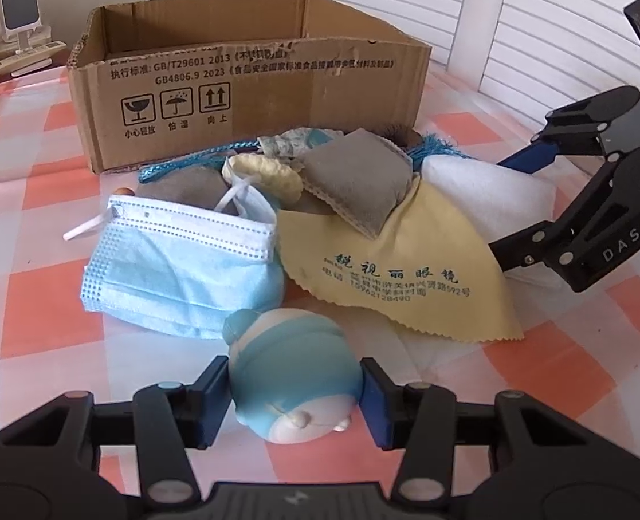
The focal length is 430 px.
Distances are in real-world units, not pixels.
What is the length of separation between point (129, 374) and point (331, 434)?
85 mm

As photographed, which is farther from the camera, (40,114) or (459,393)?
(40,114)

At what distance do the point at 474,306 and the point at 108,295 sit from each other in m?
0.17

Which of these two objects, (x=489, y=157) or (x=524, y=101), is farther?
(x=524, y=101)

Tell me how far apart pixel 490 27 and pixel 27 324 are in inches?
21.06

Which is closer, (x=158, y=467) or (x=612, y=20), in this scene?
(x=158, y=467)

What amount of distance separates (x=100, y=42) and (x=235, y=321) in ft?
1.13

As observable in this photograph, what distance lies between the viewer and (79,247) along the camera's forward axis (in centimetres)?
20.5

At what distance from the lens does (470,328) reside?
0.20 m

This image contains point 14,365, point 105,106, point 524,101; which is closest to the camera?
point 14,365

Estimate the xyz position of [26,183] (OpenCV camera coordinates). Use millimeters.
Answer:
(-196, -52, 234)

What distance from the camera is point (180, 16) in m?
0.39

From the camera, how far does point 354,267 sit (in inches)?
8.45

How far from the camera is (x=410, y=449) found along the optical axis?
0.07m

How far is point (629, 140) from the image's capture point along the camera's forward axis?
17.7 centimetres

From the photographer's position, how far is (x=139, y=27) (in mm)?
382

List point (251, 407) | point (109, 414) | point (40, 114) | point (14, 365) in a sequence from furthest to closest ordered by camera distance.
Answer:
point (40, 114) → point (14, 365) → point (251, 407) → point (109, 414)

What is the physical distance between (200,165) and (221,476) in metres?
0.16

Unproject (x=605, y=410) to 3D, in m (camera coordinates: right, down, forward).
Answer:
(0.139, 0.072, 0.164)

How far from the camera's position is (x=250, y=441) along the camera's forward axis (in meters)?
0.15

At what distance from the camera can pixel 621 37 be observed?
1.076 ft

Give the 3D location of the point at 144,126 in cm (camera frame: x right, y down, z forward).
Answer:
(-10.6, -8.2, 23.6)

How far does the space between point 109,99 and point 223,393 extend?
188 mm
